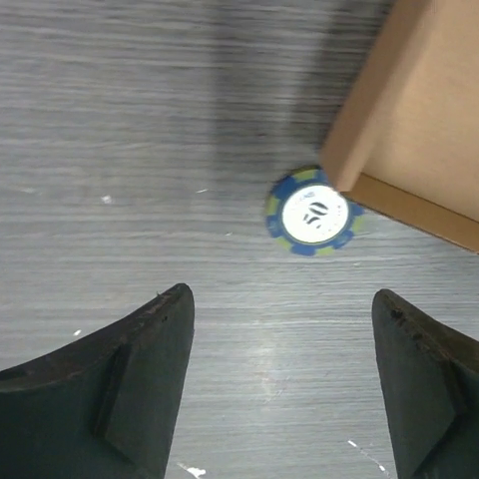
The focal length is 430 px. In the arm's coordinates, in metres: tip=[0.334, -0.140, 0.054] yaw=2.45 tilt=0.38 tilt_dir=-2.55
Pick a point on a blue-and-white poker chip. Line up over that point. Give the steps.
Blue-and-white poker chip: pixel (313, 220)
Going straight down, the gripper lands at: (272, 242)
Error right in the image ≈ 0.017 m
Error up in the image ≈ 0.010 m
Image right, in the arm's axes = (cos(yaw), sin(yaw)) = (cos(2.45), sin(2.45)) = (-0.770, 0.638)
Image up, in the arm's axes = (-sin(yaw), cos(yaw)) = (-0.638, -0.770)
Move = error right × image right + error up × image up = 0.017 × (-0.770, 0.638) + 0.010 × (-0.638, -0.770) = (-0.019, 0.003) m
New position = tip + move = (0.334, -0.140) + (-0.019, 0.003) = (0.315, -0.137) m
Length of the move = √((-0.019)² + 0.003²) = 0.019 m
Lined up already (within 0.02 m)? 0.019 < 0.02, so yes
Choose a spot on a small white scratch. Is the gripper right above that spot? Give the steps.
Small white scratch: pixel (351, 443)
Going straight down, the gripper lands at: (272, 242)
Error right in the image ≈ 0.047 m
Error up in the image ≈ -0.151 m
Image right, in the arm's axes = (cos(yaw), sin(yaw)) = (cos(2.45), sin(2.45)) = (-0.770, 0.638)
Image up, in the arm's axes = (-sin(yaw), cos(yaw)) = (-0.638, -0.770)
Move = error right × image right + error up × image up = 0.047 × (-0.770, 0.638) + (-0.151) × (-0.638, -0.770) = (0.060, 0.146) m
New position = tip + move = (0.334, -0.140) + (0.060, 0.146) = (0.394, 0.006) m
Length of the move = √(0.060² + 0.146²) = 0.158 m
Lined up (within 0.02 m)? 0.158 ≥ 0.02, so no
